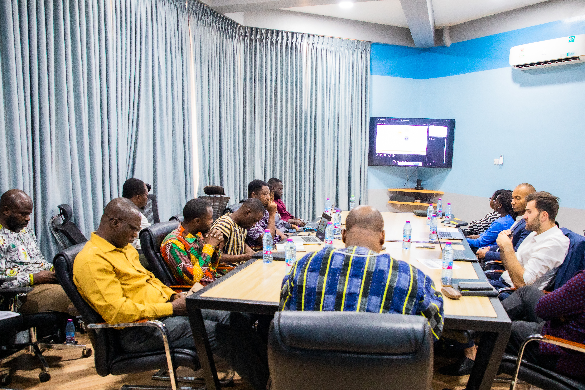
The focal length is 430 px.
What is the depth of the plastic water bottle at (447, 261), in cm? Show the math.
Endpoints: (448, 241), (445, 286)
True span ≈ 24.2 cm
Span in the image = √((448 − 445)² + (286 − 241)²) = 45 px
Depth = focal length × true span / span in the image = 430 × 24.2 / 45 = 231.2 cm
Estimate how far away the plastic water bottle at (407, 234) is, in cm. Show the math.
Endpoints: (407, 220), (406, 249)
True span ≈ 22.1 cm
Span in the image = √((407 − 406)² + (249 − 220)²) = 29 px
Depth = focal length × true span / span in the image = 430 × 22.1 / 29 = 327.7 cm
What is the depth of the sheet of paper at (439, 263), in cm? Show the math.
Endpoints: (417, 259), (460, 268)
True span ≈ 26.9 cm
Span in the image = √((460 − 417)² + (268 − 259)²) = 44 px
Depth = focal length × true span / span in the image = 430 × 26.9 / 44 = 262.9 cm
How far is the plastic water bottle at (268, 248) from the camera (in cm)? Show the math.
Endpoints: (267, 229), (267, 263)
True span ≈ 20.6 cm
Span in the image = 263 − 229 = 34 px
Depth = focal length × true span / span in the image = 430 × 20.6 / 34 = 260.5 cm
